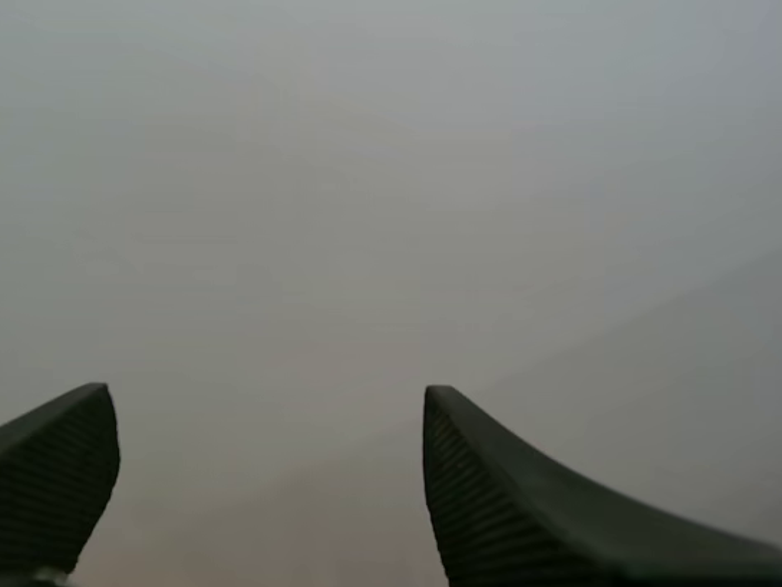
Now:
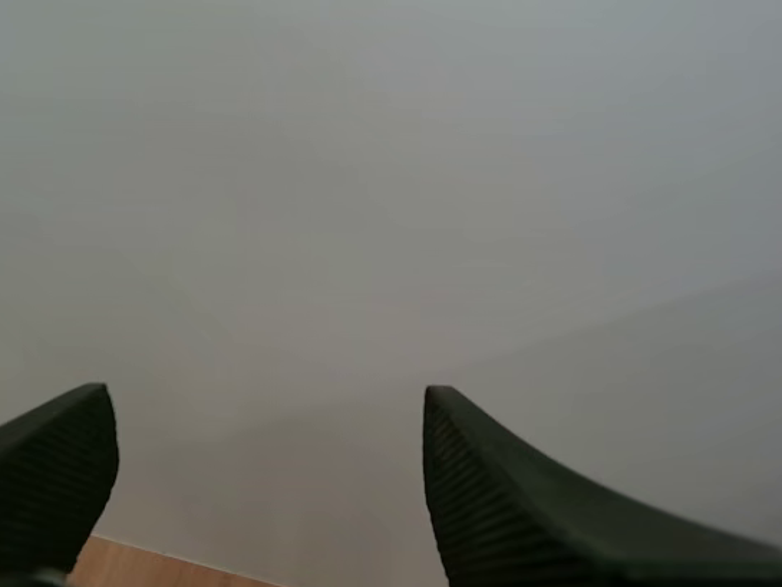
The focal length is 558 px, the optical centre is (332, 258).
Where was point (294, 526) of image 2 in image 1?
[340, 572]
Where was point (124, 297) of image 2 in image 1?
[167, 372]
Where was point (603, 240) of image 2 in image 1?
[567, 269]
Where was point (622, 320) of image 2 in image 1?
[598, 336]
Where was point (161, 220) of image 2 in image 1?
[195, 300]
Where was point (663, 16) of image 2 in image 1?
[576, 90]
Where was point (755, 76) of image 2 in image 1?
[658, 126]
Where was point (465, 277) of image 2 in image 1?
[458, 316]
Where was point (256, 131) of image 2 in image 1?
[267, 216]
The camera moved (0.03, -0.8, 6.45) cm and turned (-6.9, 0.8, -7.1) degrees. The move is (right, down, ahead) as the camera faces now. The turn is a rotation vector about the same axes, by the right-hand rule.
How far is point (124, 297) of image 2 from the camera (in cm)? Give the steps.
Same point in image 1: (167, 372)
Lens distortion: small
Corrected for the turn = (167, 372) rotated by (6.9, -0.8, 7.1) degrees = (152, 282)
Parallax in x = 152 − 124 = 28 px
Pixels from centre = 152 − 332 = -180 px
Depth = (focal length × move right − pixels from centre × move ahead) ÷ parallax = (558 × 0.03 − (-180) × 6.45) ÷ 28 = (16.74 − (-1161)) ÷ 28 = 1177.74 ÷ 28 = 42.1 cm
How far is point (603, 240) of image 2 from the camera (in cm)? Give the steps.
Same point in image 1: (567, 269)
Lens distortion: small
Corrected for the turn = (567, 269) rotated by (6.9, -0.8, 7.1) degrees = (559, 230)
Parallax in x = 559 − 603 = -44 px
Pixels from centre = 559 − 332 = 227 px
Depth = (focal length × move right − pixels from centre × move ahead) ÷ parallax = (558 × 0.03 − 227 × 6.45) ÷ (-44) = (16.74 − 1464.15) ÷ (-44) = -1447.41 ÷ (-44) = 32.9 cm
